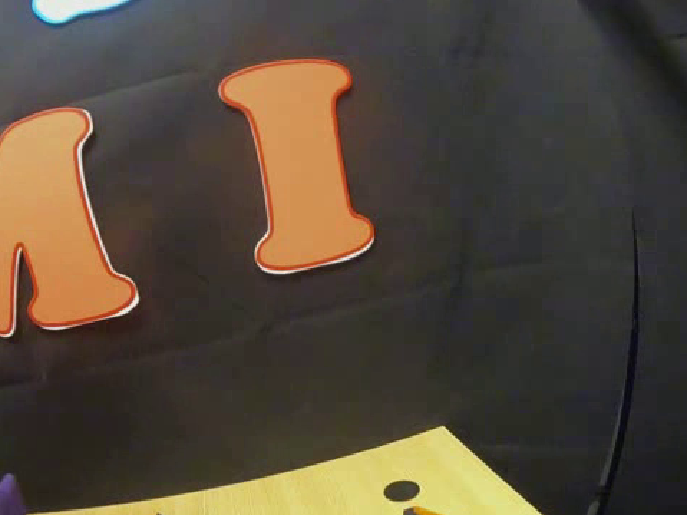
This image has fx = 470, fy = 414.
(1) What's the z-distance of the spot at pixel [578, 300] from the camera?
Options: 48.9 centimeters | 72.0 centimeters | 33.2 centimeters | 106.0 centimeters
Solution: 72.0 centimeters
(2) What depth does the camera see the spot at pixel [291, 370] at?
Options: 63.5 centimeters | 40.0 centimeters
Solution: 63.5 centimeters
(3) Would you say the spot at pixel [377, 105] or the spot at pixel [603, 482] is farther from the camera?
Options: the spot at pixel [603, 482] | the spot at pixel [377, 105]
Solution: the spot at pixel [603, 482]
